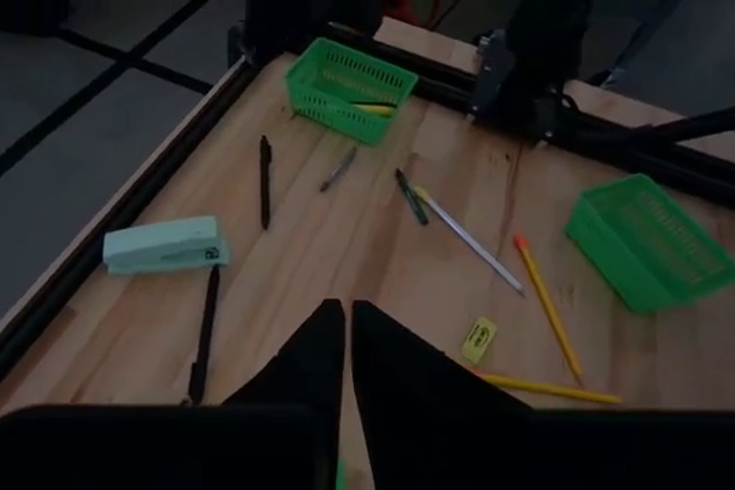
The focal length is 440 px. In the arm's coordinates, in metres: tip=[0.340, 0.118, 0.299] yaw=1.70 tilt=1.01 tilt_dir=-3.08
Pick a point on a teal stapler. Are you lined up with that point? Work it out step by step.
Teal stapler: pixel (181, 244)
Going straight down, the gripper lands: below the image
Offset right in the image ≈ -0.114 m
Offset up in the image ≈ 0.209 m
Image right, in the arm's axes = (cos(yaw), sin(yaw)) = (cos(1.70), sin(1.70)) = (-0.129, 0.992)
Image up, in the arm's axes = (-sin(yaw), cos(yaw)) = (-0.992, -0.129)
Move = offset right × image right + offset up × image up = -0.114 × (-0.129, 0.992) + 0.209 × (-0.992, -0.129) = (-0.193, -0.140) m
New position = tip + move = (0.340, 0.118) + (-0.193, -0.140) = (0.147, -0.022) m
Distance to move = √((-0.193)² + (-0.140)²) = 0.238 m
Lined up (within 0.02 m)? 0.238 ≥ 0.02, so no
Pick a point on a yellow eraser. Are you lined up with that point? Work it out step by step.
Yellow eraser: pixel (481, 335)
Going straight down, the gripper lands: below the image
Offset right in the image ≈ 0.190 m
Offset up in the image ≈ 0.152 m
Image right, in the arm's axes = (cos(yaw), sin(yaw)) = (cos(1.70), sin(1.70)) = (-0.129, 0.992)
Image up, in the arm's axes = (-sin(yaw), cos(yaw)) = (-0.992, -0.129)
Move = offset right × image right + offset up × image up = 0.190 × (-0.129, 0.992) + 0.152 × (-0.992, -0.129) = (-0.175, 0.169) m
New position = tip + move = (0.340, 0.118) + (-0.175, 0.169) = (0.165, 0.287) m
Distance to move = √((-0.175)² + 0.169²) = 0.243 m
Lined up (within 0.02 m)? 0.243 ≥ 0.02, so no
